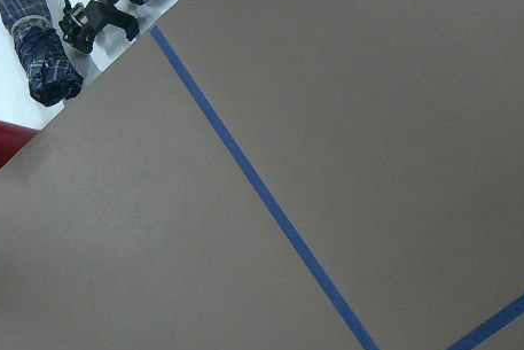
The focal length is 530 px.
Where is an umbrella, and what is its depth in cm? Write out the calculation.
Location: (56, 83)
Edge pixels: (1, 17), (46, 3)
Size in the image = √((46 - 1)² + (17 - 3)²) = 47 px
Real size ≈ 5.7 cm
Depth = focal length · real size / size in the image = 530 · 5.7 / 47 = 64.3 cm
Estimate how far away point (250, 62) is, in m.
0.491
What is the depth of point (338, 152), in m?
0.449
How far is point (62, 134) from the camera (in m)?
0.552
